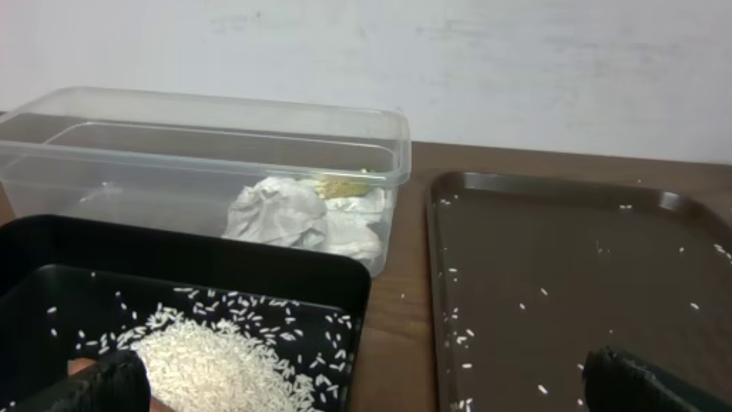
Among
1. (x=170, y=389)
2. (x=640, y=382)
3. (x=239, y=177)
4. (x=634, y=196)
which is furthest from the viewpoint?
(x=634, y=196)

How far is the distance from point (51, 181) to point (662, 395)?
0.386 m

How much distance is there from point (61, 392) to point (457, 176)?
466 mm

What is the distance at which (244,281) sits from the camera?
0.339 meters

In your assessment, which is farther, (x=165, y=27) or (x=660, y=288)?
(x=165, y=27)

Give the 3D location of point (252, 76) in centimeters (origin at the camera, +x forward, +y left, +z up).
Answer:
(58.1, 14.2, 16.3)

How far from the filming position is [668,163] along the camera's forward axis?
2.020 feet

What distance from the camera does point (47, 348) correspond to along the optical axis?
0.288 metres

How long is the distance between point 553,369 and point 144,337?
0.882 ft

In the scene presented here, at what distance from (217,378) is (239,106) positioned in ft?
0.806

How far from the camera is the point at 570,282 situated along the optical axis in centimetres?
38.0

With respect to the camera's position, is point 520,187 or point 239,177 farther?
point 520,187

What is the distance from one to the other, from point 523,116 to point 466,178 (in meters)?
0.153

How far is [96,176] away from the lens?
32.6 centimetres

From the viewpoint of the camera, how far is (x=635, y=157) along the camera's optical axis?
2.037 ft

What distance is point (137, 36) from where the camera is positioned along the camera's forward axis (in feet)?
1.841

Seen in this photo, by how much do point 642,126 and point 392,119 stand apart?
15.13 inches

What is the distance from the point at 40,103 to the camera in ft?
1.297

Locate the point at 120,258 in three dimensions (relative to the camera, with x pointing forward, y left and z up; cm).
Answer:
(34.7, 18.5, -4.0)

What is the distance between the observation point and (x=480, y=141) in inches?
24.27

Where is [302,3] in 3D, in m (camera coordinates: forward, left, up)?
(0.538, 0.074, 0.235)

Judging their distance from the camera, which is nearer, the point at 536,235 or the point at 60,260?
the point at 60,260

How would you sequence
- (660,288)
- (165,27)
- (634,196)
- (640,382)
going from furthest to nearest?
(165,27), (634,196), (660,288), (640,382)
